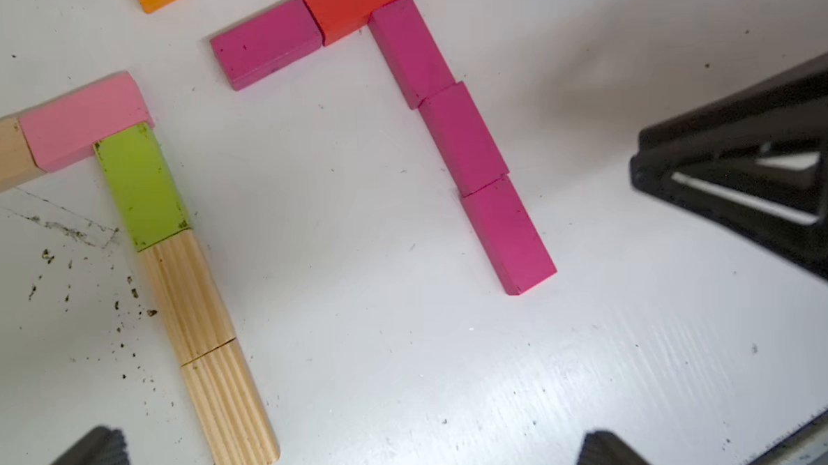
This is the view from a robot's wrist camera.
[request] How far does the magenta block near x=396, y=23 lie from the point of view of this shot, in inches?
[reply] It's roughly 11.1 in from the lens.
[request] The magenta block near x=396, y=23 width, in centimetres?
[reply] Probably around 3.1 cm.
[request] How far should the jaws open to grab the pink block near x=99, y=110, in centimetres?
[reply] 2.9 cm wide.
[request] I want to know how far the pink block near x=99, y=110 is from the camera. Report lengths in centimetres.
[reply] The depth is 25.1 cm.
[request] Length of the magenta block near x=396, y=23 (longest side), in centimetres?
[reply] 5.9 cm, roughly.
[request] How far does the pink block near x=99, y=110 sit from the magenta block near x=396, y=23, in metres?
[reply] About 0.174 m.
